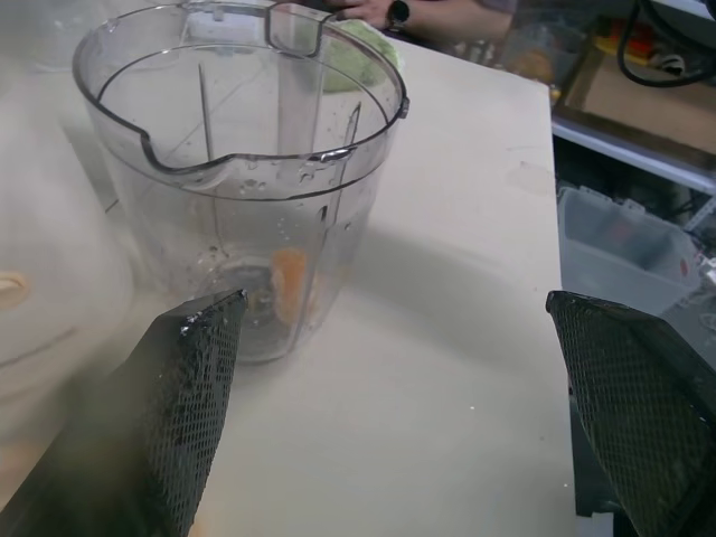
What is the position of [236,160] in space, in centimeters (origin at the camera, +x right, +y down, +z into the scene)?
(-3.9, -3.5, 14.3)

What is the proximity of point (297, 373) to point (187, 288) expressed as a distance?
106 mm

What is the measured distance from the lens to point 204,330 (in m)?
0.074

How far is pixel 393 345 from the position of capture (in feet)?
1.021

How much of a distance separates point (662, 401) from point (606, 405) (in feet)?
0.048

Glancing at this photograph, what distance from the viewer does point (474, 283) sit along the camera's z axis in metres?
0.365

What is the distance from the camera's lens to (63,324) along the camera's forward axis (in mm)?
246

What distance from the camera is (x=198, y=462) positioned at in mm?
70

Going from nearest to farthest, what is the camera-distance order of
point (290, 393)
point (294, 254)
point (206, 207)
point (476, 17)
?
1. point (206, 207)
2. point (294, 254)
3. point (290, 393)
4. point (476, 17)

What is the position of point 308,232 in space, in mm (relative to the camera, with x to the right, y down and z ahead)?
(-21, -16, 188)

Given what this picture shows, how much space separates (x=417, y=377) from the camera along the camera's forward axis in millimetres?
298

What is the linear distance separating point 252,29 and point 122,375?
21.7cm

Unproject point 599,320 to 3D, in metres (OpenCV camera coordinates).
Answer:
(0.045, 0.009, 0.081)

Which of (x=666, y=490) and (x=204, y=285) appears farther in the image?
(x=204, y=285)

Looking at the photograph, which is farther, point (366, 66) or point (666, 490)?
point (366, 66)

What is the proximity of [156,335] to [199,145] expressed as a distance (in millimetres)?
213

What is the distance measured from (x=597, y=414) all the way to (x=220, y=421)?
2.74 inches

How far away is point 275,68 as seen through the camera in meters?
0.239

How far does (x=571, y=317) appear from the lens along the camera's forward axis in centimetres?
9.0

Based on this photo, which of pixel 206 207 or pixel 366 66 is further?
pixel 366 66

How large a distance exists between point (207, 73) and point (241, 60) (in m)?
0.019

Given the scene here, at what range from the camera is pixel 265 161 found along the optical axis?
0.145 metres

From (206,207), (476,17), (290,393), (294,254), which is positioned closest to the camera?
(206,207)
